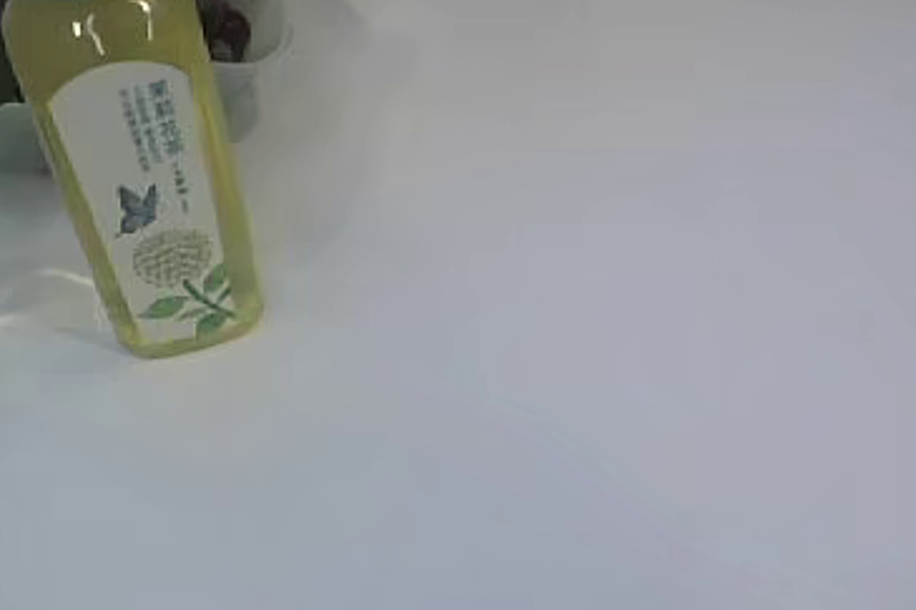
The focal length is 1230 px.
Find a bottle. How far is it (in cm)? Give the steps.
Location: (104, 26)
Edges: (42, 140), (217, 93)
Apparent size = √((217 − 42)² + (140 − 93)²) = 181 px
Actual size ≈ 5.8 cm
Depth = focal length × actual size / apparent size = 1230 × 5.8 / 181 = 39.4 cm
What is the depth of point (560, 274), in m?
0.48
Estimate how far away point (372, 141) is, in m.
0.55
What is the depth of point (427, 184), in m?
0.53
